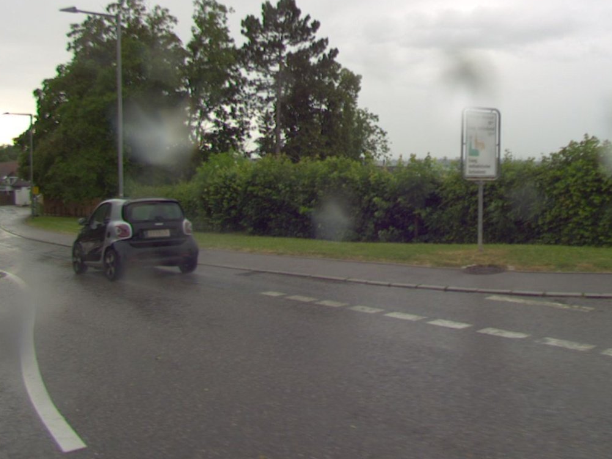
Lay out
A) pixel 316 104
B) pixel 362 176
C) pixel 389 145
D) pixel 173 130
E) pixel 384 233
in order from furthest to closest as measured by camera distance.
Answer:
pixel 389 145 > pixel 316 104 > pixel 173 130 > pixel 362 176 > pixel 384 233

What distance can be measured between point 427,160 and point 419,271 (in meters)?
7.41

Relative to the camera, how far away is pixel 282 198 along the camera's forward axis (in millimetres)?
23232

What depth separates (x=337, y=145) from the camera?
182 ft

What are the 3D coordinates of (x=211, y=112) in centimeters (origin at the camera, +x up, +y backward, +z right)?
(944, -5131, -764)

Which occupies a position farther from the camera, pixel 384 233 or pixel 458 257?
pixel 384 233

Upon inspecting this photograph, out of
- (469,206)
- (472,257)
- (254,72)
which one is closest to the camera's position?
(472,257)

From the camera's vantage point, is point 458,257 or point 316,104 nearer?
point 458,257

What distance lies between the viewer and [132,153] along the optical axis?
45.6 meters

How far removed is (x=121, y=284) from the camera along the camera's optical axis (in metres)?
11.4

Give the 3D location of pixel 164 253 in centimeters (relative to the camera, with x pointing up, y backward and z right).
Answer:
(-38, -1105, -239)

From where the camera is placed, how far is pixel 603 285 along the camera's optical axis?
825cm

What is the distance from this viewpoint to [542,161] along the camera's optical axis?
1516cm

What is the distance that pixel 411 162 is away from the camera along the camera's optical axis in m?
17.9

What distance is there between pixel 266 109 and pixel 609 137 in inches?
1671

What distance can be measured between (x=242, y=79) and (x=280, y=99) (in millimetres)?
3831

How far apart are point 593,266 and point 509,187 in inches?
232

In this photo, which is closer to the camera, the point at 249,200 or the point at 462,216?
the point at 462,216

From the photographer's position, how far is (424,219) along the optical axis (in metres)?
18.4

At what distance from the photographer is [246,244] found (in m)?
18.3

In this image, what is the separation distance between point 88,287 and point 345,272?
15.0ft

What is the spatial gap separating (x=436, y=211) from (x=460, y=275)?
8.08 meters

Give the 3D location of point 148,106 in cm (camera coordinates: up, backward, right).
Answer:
(878, -4595, -1130)
